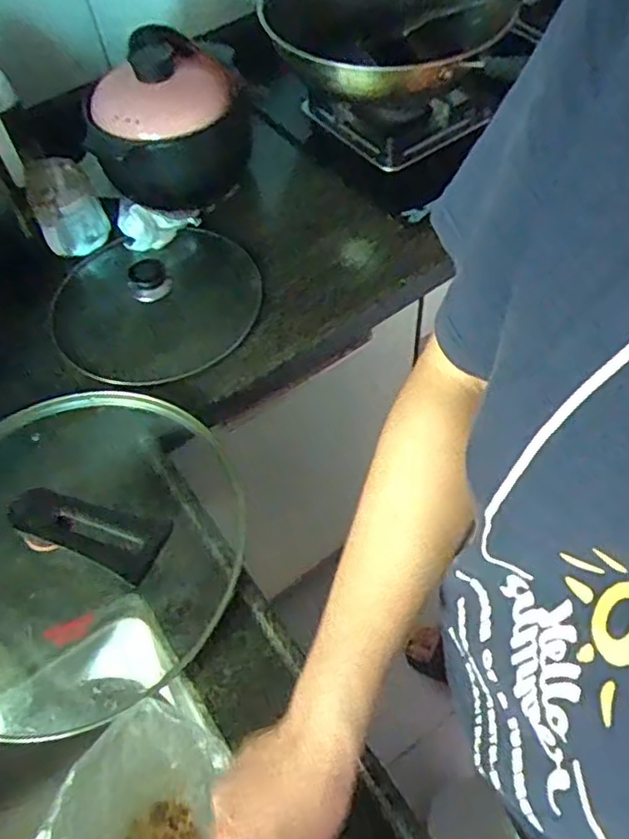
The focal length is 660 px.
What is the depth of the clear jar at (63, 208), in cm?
85.5
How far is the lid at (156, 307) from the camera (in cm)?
81.3
